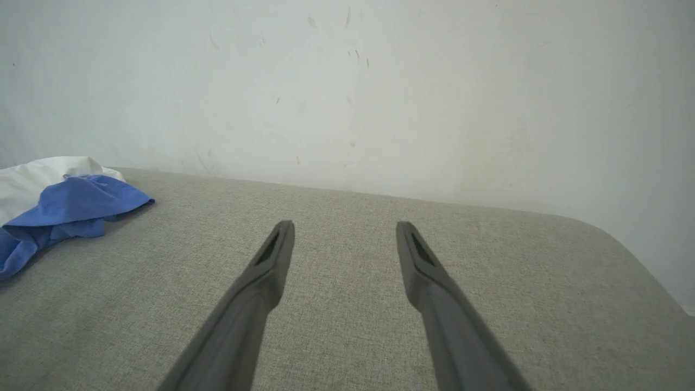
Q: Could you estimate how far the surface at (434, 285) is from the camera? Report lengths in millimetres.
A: It's roughly 75 millimetres from the lens.
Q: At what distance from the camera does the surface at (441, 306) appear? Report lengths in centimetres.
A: Approximately 7.0 centimetres.
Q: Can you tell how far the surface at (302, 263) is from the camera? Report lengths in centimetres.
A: Looks like 30.0 centimetres.
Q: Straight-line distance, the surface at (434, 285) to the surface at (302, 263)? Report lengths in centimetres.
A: Approximately 24.2 centimetres.
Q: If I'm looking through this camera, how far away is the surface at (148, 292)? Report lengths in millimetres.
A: 263 millimetres or so.
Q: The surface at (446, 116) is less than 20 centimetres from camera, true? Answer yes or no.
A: No.
